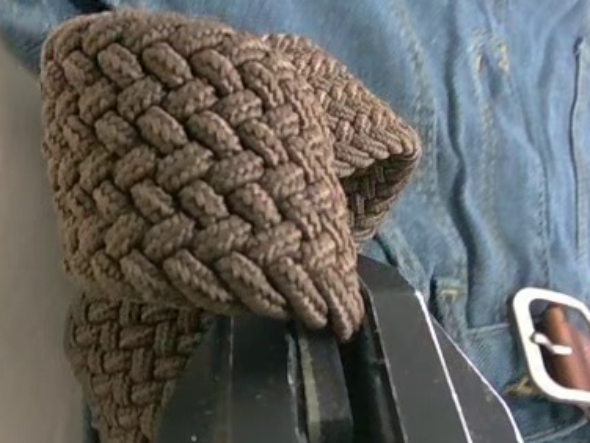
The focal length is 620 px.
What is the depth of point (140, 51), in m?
0.075
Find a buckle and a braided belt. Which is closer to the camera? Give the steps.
Buckle: pixel (579, 374), depth ≈ 22.9 cm
Braided belt: pixel (226, 165), depth ≈ 6.9 cm
Compare the depths: 6.9 < 22.9
Closer: braided belt
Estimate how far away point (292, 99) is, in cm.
7.5
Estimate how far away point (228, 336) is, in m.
0.067
